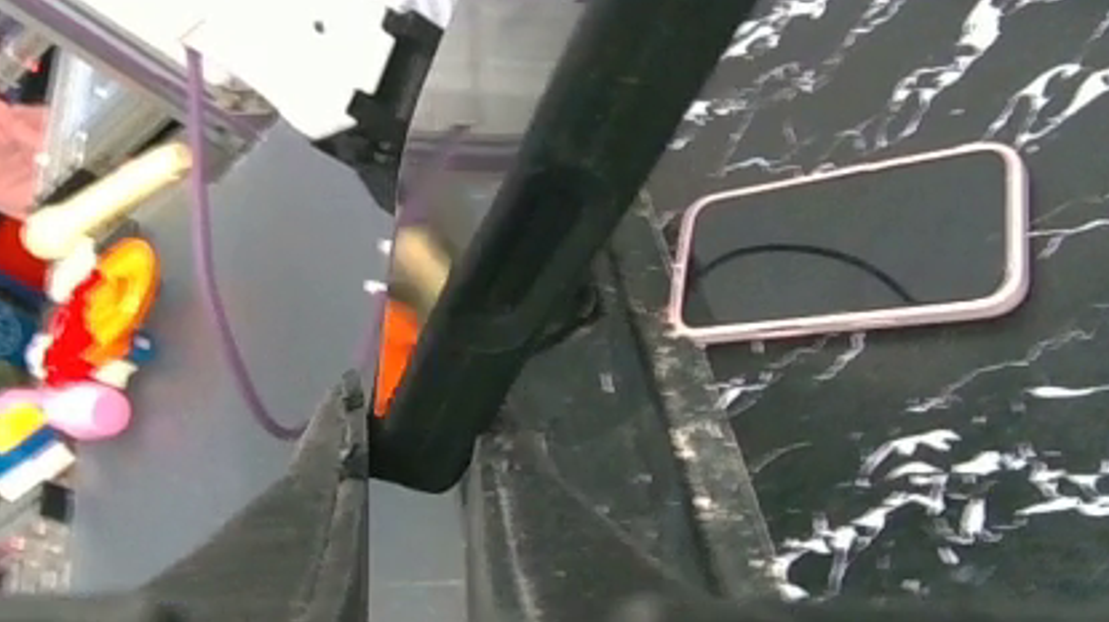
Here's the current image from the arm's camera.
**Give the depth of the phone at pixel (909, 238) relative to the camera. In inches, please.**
17.3 inches.

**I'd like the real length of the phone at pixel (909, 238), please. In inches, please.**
6.2 inches.

